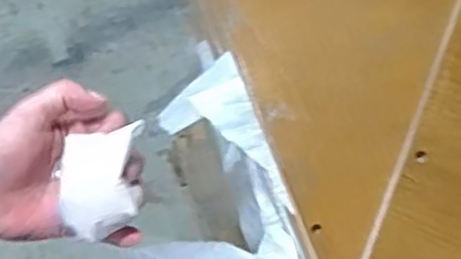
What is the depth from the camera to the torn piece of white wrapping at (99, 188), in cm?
40.9
